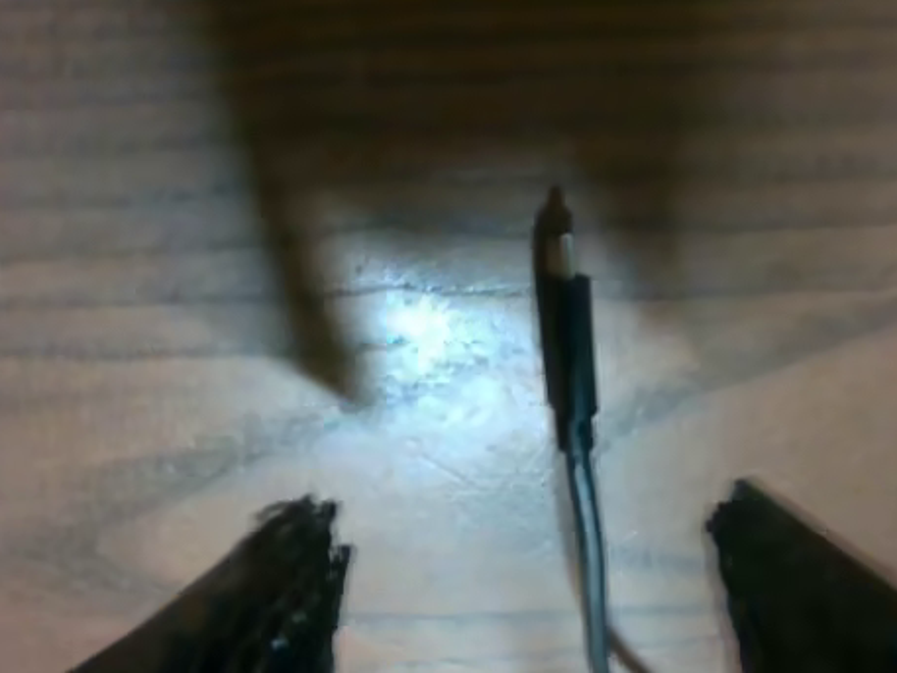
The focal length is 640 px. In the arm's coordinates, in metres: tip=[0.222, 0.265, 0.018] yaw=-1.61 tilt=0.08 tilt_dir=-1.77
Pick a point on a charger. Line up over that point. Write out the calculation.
Charger: pixel (568, 340)
Spot straight below the gripper: (494, 429)
Offset right in the picture ≈ 0.013 m
Offset up in the picture ≈ 0.020 m
Picture right, in the arm's axes = (cos(yaw), sin(yaw)) = (cos(-1.61), sin(-1.61)) = (-0.039, -0.999)
Picture up, in the arm's axes = (-sin(yaw), cos(yaw)) = (0.999, -0.039)
Move = offset right × picture right + offset up × picture up = 0.013 × (-0.039, -0.999) + 0.020 × (0.999, -0.039) = (0.019, -0.014) m
Target = tip + move = (0.222, 0.265) + (0.019, -0.014) = (0.241, 0.251) m
Length of the move = √(0.019² + (-0.014)²) = 0.024 m
Lined up before the move (within 0.02 m)? 0.024 ≥ 0.02, so no
